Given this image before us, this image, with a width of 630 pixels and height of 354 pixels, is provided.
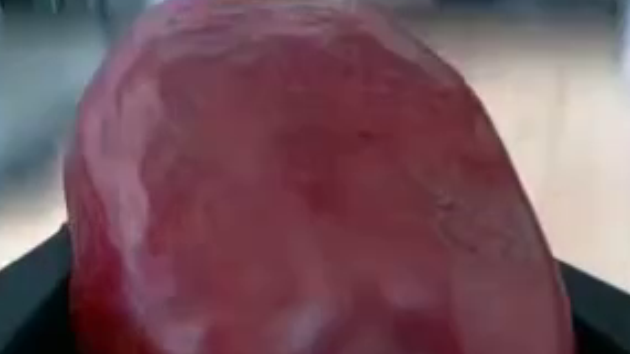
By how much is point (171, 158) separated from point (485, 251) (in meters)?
0.03

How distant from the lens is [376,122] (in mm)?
76

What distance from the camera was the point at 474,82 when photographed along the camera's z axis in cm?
48.7

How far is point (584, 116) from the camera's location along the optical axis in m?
0.43

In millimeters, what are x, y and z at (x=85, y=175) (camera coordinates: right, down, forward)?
(-26, 0, 79)

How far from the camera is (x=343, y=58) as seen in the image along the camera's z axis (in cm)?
8.0

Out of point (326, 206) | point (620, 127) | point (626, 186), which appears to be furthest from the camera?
point (620, 127)

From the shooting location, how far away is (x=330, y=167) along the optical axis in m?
0.07

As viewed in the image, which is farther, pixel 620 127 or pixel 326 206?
pixel 620 127

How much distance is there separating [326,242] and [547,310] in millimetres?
21

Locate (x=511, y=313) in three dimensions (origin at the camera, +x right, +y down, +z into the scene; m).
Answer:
(0.018, 0.012, 0.069)

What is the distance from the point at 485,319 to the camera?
2.67 inches

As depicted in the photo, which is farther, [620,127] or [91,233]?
[620,127]

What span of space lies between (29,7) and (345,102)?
2.407 feet

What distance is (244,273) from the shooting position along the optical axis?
0.07m

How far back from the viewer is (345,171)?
0.237 ft

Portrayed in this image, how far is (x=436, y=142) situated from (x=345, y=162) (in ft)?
0.03

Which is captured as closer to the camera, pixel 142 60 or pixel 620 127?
pixel 142 60

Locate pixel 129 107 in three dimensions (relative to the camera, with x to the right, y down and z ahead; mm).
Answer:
(-21, -8, 79)

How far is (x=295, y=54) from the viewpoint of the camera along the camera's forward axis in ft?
0.26

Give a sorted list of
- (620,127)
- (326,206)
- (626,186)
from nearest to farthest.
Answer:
(326,206)
(626,186)
(620,127)

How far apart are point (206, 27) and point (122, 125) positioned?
1.6 cm
